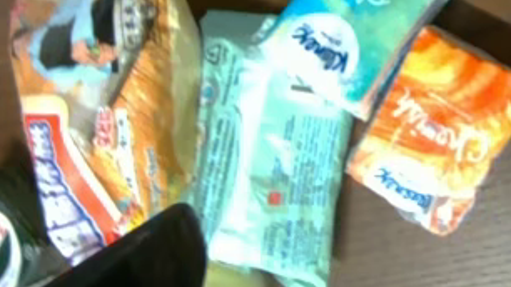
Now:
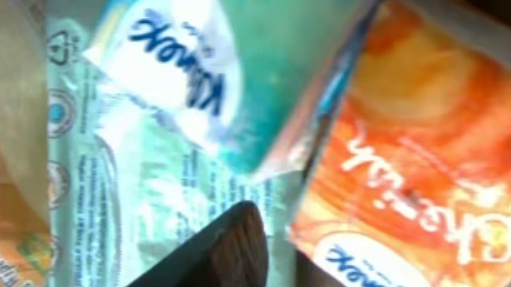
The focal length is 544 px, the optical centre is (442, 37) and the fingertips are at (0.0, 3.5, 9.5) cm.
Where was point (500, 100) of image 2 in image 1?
[480, 71]
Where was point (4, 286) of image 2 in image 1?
[151, 205]
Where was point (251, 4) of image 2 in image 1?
[365, 19]
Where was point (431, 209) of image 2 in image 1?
[443, 130]
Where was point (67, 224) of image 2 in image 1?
[203, 162]
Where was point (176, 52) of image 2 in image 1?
[314, 45]
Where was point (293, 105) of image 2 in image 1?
[381, 69]
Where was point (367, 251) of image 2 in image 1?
[401, 165]
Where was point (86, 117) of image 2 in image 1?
[227, 95]
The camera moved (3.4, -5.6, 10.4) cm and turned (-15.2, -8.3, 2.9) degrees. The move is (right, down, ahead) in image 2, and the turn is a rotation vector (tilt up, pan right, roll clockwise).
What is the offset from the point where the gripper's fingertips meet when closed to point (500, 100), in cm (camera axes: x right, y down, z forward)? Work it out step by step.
Match in image 1: (480, 71)
Lens distortion: small
Without the rotation = (480, 71) rotated by (15.2, 8.3, -2.9) degrees = (561, -80)
Parallax in y = -80 - 100 = -180 px
Pixels from centre = -80 - 37 = -117 px
Depth = (focal length × move down - pixels from centre × move ahead) / parallax = (544 × (-5.6) - (-117) × 10.4) / (-180) = (-3046.4 - (-1216.8)) / (-180) = -1829.6 / (-180) = 10.2 cm
Right of the camera = (x - centre x) × depth / focal length = (500 - 442) × 10.2 / 544 = 1.1 cm
Down from the camera = (y - centre y) × depth / focal length = (100 - 37) × 10.2 / 544 = 1.2 cm
From the fingertips = (right, down, depth) - fingertips = (1.1, 1.2, 10.2) - (0.0, 3.5, 9.5) = (1.1, -2.3, 0.7) cm
Between the fingers? no
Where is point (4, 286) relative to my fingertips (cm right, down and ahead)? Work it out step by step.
Match in image 1: (151, 205)
Lens distortion: small
Without the rotation = (151, 205) rotated by (15.2, 8.3, -2.9) degrees = (261, 61)
Parallax in x = 261 - 4 = 257 px
Pixels from centre = 261 - 442 = -181 px
Depth = (focal length × move right - pixels from centre × move ahead) / parallax = (544 × 3.4 - (-181) × 10.4) / 257 = (1849.6 - (-1882.4)) / 257 = 3732 / 257 = 14.5 cm
Right of the camera = (x - centre x) × depth / focal length = (4 - 442) × 14.5 / 544 = -11.7 cm
Down from the camera = (y - centre y) × depth / focal length = (286 - 37) × 14.5 / 544 = 6.6 cm
From the fingertips = (right, down, depth) - fingertips = (-11.7, 6.6, 14.5) - (0.0, 3.5, 9.5) = (-11.7, 3.1, 5.0) cm
Between the fingers? no
